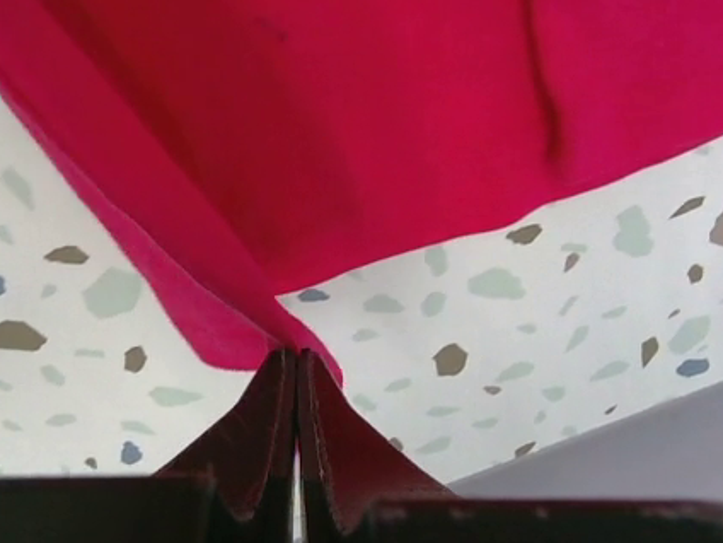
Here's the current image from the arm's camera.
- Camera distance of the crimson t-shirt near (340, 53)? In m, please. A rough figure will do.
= 0.19
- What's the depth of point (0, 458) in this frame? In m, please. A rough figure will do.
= 0.27
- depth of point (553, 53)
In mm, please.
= 201
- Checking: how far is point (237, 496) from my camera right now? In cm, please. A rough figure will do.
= 7
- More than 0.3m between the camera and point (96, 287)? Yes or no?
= No
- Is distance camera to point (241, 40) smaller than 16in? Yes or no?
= Yes
